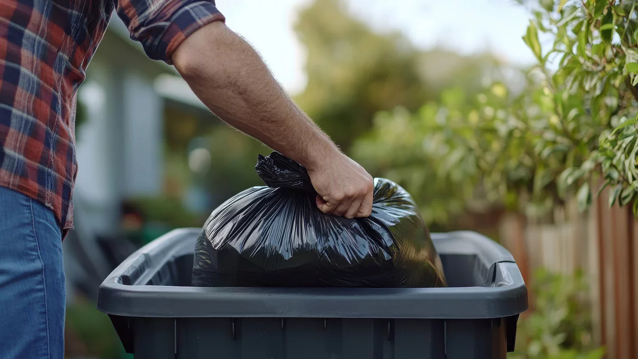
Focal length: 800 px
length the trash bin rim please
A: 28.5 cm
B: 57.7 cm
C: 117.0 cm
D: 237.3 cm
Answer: B
